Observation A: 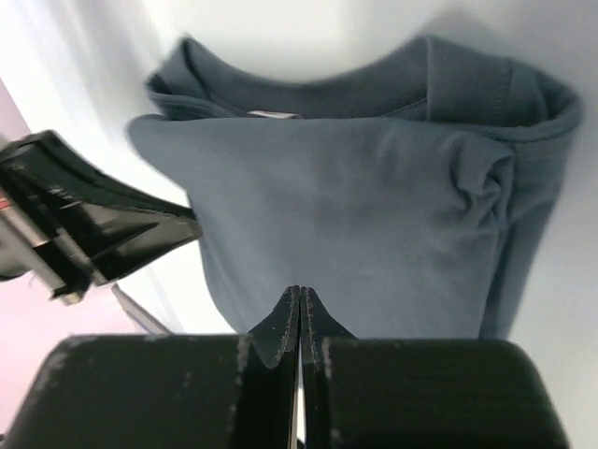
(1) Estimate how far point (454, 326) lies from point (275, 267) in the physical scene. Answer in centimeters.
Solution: About 10.3 centimetres
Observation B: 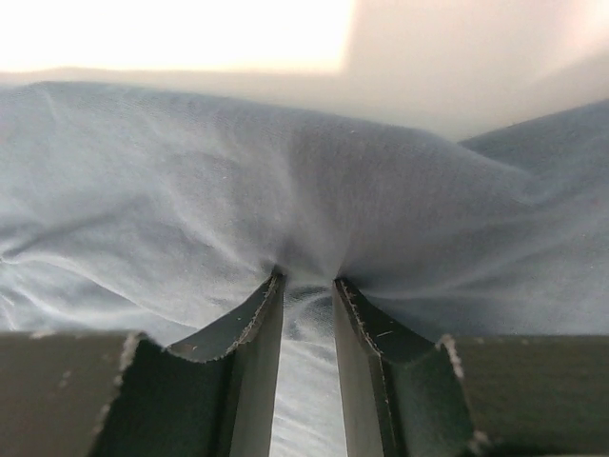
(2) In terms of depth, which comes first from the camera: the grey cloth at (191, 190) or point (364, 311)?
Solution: Point (364, 311)
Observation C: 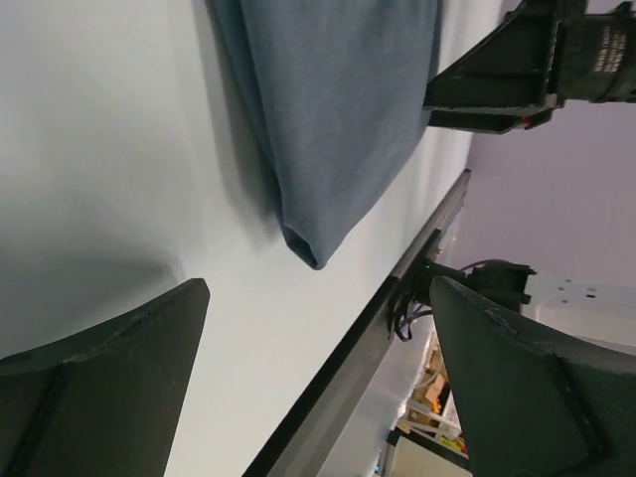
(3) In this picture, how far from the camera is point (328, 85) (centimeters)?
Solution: About 15.8 centimetres
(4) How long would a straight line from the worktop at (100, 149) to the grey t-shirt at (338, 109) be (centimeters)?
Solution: About 9.8 centimetres
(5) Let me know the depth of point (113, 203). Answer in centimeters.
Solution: About 11.5 centimetres
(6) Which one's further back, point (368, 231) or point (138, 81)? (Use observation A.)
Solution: Point (138, 81)
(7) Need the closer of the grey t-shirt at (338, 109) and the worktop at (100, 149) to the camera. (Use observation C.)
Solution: The worktop
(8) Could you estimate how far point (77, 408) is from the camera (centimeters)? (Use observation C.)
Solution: About 7.1 centimetres
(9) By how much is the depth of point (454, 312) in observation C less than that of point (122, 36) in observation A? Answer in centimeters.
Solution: 14.9 centimetres
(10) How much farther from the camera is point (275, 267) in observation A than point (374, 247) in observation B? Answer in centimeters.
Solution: 8.7 centimetres
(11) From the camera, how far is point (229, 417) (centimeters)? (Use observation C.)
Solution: About 21.9 centimetres
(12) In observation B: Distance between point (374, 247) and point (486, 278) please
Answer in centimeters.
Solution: About 3.9 centimetres
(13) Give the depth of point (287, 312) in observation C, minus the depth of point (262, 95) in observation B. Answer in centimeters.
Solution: 12.0 centimetres
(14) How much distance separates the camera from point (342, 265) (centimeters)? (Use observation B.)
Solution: About 14.0 centimetres
